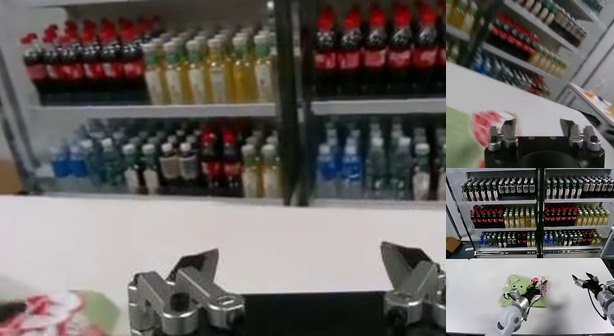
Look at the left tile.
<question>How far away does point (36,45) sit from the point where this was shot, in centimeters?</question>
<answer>approx. 148.8 centimeters</answer>
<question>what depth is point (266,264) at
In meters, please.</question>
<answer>approx. 0.478 meters</answer>
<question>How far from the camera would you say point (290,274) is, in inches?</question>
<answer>approx. 17.9 inches</answer>
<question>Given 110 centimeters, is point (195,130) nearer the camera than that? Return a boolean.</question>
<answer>false</answer>
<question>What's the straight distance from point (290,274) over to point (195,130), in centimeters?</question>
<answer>approx. 114.5 centimeters</answer>
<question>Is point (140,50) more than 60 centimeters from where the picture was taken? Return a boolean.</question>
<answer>true</answer>
